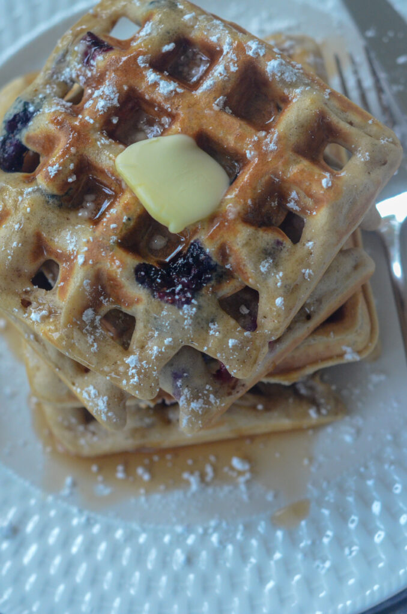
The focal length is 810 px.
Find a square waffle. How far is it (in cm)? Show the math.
Pixel: (205, 377)
Endpoints: (82, 404), (373, 269)
Size in the image = √((373 − 82)² + (404 − 269)²) = 321 px
Actual size ≈ 9.7 cm
Distance from the camera = focal length × actual size / size in the image = 810 × 9.7 / 321 = 24.5 cm
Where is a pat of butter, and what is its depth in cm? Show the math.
Pixel: (173, 180)
Endpoints: (123, 152), (218, 204)
Size in the image = √((218 − 123)² + (204 − 152)²) = 108 px
Actual size ≈ 3.0 cm
Distance from the camera = focal length × actual size / size in the image = 810 × 3.0 / 108 = 22.5 cm
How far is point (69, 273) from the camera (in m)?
0.23
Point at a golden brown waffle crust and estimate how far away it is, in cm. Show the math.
Pixel: (165, 419)
Endpoints: (45, 417), (342, 414)
Size in the image = √((342 − 45)² + (417 − 414)²) = 297 px
Actual size ≈ 10.8 cm
Distance from the camera = focal length × actual size / size in the image = 810 × 10.8 / 297 = 29.5 cm
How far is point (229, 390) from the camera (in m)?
0.24
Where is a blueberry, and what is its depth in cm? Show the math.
Pixel: (178, 276)
Endpoints: (140, 285), (215, 263)
Size in the image = √((215 − 140)² + (285 − 263)²) = 78 px
Actual size ≈ 2.2 cm
Distance from the camera = focal length × actual size / size in the image = 810 × 2.2 / 78 = 22.8 cm
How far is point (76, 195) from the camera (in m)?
0.24
